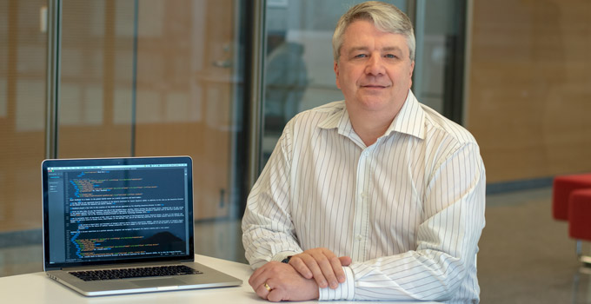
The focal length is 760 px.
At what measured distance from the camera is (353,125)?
2.21 meters

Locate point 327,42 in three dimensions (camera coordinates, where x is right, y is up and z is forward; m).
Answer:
(0.16, 0.57, 3.90)

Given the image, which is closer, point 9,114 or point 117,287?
point 117,287

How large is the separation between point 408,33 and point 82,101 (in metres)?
2.29

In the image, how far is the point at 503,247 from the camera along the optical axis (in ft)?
14.7

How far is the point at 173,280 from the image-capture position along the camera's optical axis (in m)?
1.82

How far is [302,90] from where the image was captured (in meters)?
3.97

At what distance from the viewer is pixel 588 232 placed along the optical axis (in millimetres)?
4203

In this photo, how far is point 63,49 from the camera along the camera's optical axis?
3855 mm

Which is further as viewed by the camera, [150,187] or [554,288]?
[554,288]

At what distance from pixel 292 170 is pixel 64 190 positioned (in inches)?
26.6

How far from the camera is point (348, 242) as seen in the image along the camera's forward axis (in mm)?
2166

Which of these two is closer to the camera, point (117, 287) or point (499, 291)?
point (117, 287)

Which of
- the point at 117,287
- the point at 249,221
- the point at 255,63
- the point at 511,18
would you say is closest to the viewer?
the point at 117,287

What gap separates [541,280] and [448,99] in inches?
45.3

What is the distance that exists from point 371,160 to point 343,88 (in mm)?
227

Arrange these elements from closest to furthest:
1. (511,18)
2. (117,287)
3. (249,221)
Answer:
(117,287), (249,221), (511,18)

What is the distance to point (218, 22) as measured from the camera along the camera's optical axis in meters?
4.21

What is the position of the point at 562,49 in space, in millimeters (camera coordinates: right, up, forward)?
(1494, 576, 4234)

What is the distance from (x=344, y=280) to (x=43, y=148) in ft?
8.38

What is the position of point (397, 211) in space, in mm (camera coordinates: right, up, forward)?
(280, -163, 2080)

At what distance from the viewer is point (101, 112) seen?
157 inches

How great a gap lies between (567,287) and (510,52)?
1.39 meters
